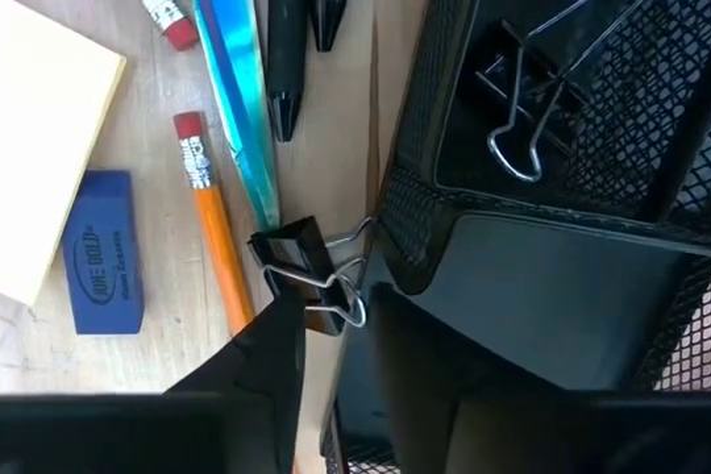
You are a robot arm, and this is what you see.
- Is the blue eraser small enough across to fit a 1 centimetre opening? Return a boolean.
- false
- Distance of the blue eraser from the lens? A rough figure will do. Spell it out.
- twelve centimetres
- dist the binder clip seen at (x=514, y=112) to the blue eraser seen at (x=99, y=270)? A rough figure will do. Spell it out.
- twelve centimetres
- Please report the distance between the lens and the binder clip. A rough figure will do. Spell it out.
- eleven centimetres
